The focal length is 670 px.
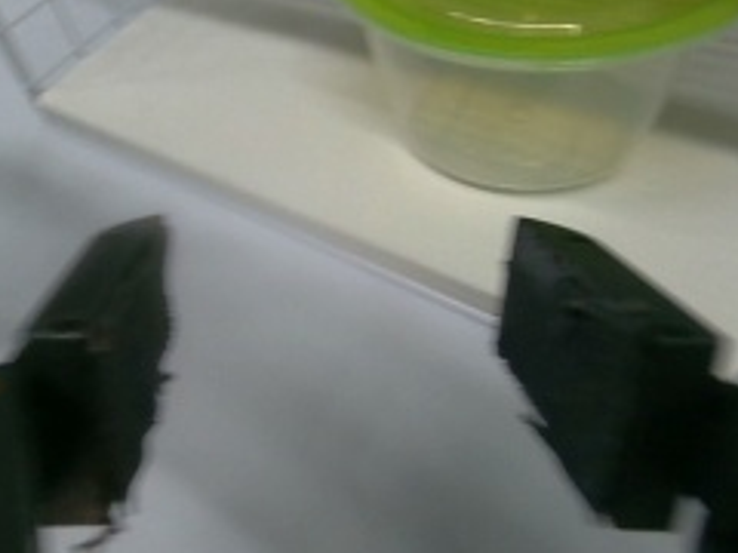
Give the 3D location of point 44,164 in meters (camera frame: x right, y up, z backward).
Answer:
(-0.131, 0.045, -0.253)

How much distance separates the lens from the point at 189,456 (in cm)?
17.7

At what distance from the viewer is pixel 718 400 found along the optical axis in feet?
0.248

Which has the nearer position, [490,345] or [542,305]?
[542,305]

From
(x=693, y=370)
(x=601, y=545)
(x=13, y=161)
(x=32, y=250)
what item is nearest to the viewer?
(x=693, y=370)

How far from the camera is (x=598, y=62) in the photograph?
15.1cm

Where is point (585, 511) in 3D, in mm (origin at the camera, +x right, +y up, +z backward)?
(49, -54, -165)

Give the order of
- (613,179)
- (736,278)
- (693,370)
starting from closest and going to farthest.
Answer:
(693,370), (736,278), (613,179)

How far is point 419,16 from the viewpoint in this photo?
0.534ft

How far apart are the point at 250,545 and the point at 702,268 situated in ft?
0.440

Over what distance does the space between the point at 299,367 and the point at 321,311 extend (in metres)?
0.019

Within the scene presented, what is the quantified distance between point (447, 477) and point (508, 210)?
3.09 inches

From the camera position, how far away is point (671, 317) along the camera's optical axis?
0.244 feet

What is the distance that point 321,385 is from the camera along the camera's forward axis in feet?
0.617

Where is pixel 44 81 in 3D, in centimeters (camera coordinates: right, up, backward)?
(-13.9, 8.4, -26.6)

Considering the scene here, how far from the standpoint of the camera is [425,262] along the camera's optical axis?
0.635 feet

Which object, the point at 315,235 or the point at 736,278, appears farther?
the point at 315,235

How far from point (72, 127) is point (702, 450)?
0.250 metres

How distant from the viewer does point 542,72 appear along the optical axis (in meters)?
0.157

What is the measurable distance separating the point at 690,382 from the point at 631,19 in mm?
110

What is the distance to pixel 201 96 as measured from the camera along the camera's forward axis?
24.8cm
